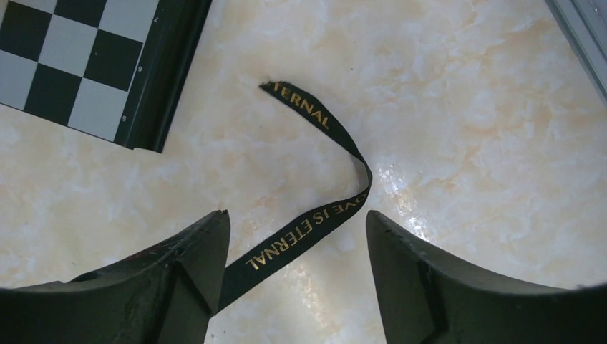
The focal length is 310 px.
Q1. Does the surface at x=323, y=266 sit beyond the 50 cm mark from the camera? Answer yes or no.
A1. no

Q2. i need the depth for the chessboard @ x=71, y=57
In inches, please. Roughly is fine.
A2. 8

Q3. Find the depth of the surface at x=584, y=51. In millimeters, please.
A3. 219

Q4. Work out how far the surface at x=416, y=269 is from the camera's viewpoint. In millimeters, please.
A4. 87

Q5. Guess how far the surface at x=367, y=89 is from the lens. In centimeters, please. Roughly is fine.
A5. 23

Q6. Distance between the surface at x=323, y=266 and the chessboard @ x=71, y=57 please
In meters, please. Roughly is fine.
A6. 0.23

